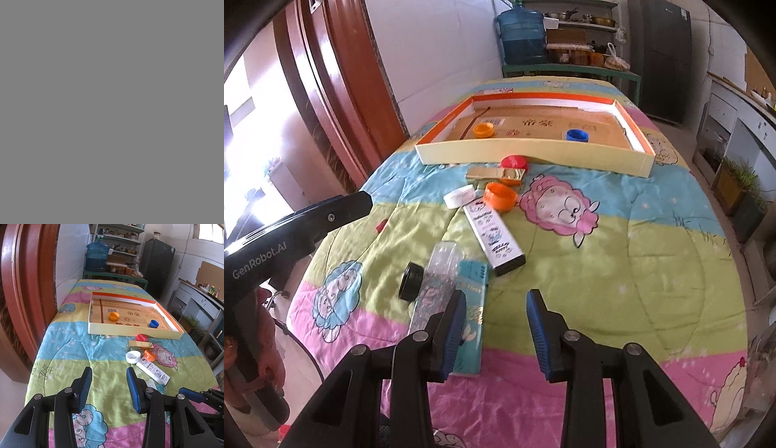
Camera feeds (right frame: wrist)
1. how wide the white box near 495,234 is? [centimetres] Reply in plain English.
Maybe 2.5 cm.
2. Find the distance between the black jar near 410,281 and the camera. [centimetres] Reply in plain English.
About 14.6 cm.
